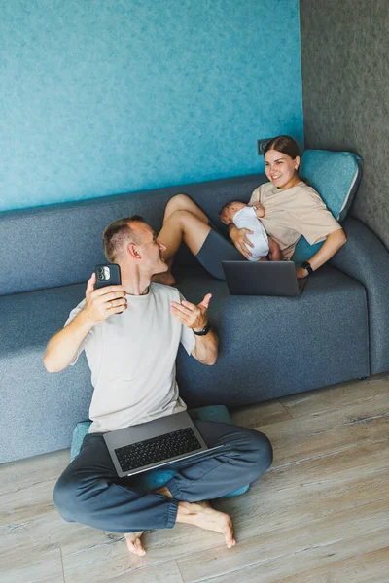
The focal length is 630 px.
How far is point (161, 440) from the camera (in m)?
1.949
